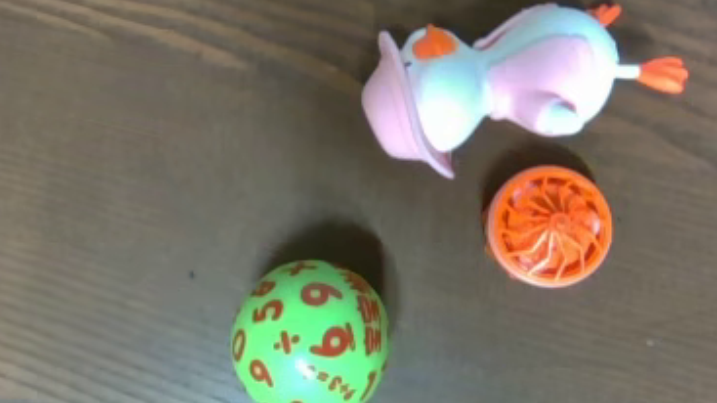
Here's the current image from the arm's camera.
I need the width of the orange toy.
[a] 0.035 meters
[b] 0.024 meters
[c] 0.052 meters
c
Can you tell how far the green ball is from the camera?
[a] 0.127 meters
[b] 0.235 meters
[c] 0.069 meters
b
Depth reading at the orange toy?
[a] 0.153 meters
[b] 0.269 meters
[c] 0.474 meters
b
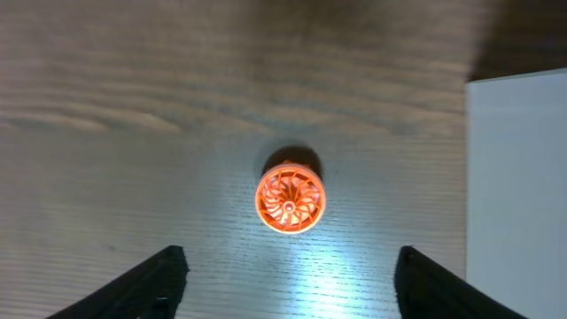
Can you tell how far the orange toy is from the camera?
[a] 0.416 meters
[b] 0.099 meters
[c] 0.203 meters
c
